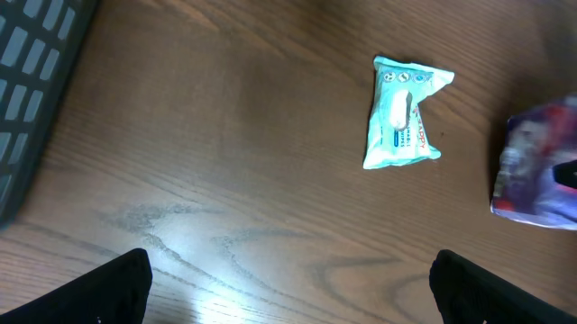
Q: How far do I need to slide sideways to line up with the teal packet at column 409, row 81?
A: 13.8 centimetres right
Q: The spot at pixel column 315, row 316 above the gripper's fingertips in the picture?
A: No
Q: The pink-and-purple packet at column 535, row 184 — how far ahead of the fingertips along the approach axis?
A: Approx. 20.5 centimetres
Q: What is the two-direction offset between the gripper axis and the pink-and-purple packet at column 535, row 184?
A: 26.9 centimetres right, then 8.8 centimetres down
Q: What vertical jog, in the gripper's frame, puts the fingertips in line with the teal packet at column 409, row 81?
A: 0.8 centimetres up
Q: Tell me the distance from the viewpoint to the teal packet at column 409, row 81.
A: Approx. 33.7 centimetres
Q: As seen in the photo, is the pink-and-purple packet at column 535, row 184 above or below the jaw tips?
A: Above
